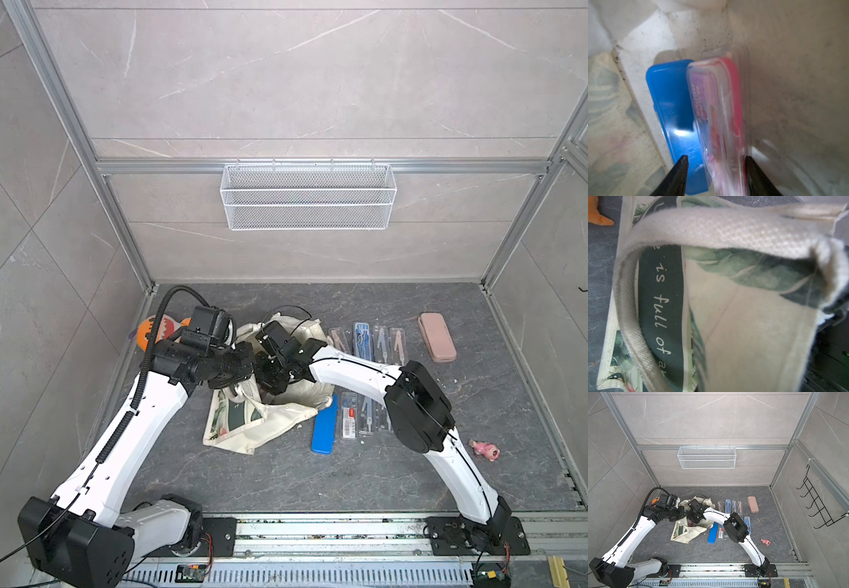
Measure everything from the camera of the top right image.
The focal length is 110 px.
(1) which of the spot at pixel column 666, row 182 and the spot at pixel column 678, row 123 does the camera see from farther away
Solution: Farther: the spot at pixel column 678, row 123
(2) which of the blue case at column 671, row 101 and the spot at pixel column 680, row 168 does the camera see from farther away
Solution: Farther: the blue case at column 671, row 101
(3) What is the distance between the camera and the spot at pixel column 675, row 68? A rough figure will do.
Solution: That's 92 mm.
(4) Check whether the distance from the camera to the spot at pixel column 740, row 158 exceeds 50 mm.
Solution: Yes
